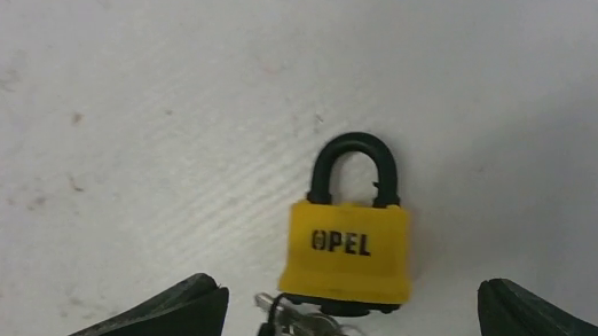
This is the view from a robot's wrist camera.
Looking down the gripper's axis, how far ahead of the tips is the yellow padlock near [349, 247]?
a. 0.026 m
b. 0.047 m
a. 0.026 m
